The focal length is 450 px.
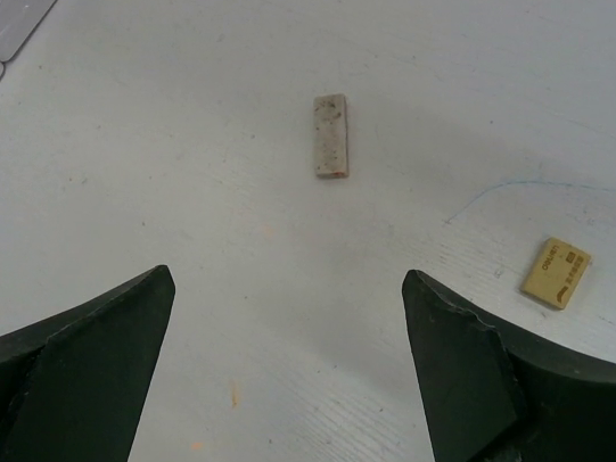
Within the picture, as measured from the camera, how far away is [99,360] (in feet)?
0.317

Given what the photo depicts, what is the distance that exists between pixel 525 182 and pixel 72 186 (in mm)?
320

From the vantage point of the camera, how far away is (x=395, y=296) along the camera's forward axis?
0.859 feet

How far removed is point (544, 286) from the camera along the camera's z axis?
0.232 metres

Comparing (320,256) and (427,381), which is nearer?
(427,381)

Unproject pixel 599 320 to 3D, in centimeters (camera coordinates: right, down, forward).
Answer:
(15.3, 4.7, 23.3)

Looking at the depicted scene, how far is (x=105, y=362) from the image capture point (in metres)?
0.099

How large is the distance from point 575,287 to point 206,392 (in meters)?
0.219

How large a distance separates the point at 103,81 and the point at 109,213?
0.115 metres

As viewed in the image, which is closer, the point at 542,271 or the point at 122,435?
the point at 122,435

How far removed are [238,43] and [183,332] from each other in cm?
21.3

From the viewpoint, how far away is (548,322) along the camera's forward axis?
238mm

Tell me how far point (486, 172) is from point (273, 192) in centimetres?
13.3

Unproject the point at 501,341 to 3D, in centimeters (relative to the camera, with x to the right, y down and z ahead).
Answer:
(3.8, 2.2, 8.7)

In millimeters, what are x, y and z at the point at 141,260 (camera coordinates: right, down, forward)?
(-117, 20, 311)

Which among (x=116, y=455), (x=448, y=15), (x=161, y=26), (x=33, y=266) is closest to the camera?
(x=116, y=455)

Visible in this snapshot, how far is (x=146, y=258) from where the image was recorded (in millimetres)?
311

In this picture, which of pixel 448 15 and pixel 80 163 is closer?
pixel 448 15

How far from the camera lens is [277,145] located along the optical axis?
12.00 inches

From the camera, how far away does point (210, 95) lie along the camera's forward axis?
1.077 feet

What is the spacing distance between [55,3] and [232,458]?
0.407m

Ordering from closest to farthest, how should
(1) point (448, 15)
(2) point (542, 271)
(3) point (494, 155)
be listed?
(2) point (542, 271) < (3) point (494, 155) < (1) point (448, 15)

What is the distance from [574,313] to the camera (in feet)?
0.775
